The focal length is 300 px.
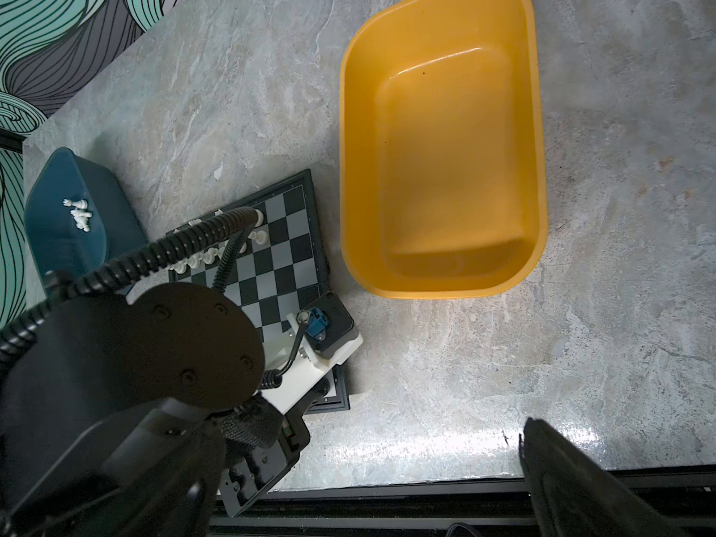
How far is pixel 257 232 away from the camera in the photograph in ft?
1.230

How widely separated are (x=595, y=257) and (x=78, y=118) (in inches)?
34.87

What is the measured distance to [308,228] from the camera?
34.2cm

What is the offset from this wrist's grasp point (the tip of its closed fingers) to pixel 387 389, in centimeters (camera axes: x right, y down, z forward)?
(2.8, 6.7, 21.8)

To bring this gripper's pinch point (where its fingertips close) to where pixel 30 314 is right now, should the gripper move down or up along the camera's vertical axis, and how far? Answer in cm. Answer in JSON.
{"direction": "up", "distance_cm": 3.6}

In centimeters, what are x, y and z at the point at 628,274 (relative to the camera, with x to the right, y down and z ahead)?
(21.9, 0.4, 23.3)

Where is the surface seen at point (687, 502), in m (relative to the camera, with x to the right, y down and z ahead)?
(0.240, 0.160, 0.210)

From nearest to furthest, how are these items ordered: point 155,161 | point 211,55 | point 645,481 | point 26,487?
point 26,487 → point 645,481 → point 211,55 → point 155,161

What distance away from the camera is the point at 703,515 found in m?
0.203

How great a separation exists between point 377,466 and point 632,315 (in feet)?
0.871

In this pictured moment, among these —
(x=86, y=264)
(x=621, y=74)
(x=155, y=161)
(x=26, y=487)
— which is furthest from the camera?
(x=86, y=264)

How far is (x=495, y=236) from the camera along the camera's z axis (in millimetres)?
275

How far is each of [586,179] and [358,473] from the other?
1.125 feet

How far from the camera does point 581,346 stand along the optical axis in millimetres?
244

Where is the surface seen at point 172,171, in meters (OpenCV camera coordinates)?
(-0.289, -0.143, 0.486)

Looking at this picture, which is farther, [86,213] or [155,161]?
[86,213]

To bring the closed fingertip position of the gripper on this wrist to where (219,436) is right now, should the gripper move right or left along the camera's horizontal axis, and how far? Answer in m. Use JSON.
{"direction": "left", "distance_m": 0.046}

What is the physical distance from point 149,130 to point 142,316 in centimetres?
54.5

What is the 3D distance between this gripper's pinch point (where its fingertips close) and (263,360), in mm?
66

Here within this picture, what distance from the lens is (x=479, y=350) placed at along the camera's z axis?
0.912 ft

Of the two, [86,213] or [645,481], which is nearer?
[645,481]

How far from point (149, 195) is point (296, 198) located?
0.309 metres

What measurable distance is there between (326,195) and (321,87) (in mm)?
131

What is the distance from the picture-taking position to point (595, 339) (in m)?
0.240

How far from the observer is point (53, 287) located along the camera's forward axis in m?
0.104

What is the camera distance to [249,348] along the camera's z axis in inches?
5.47
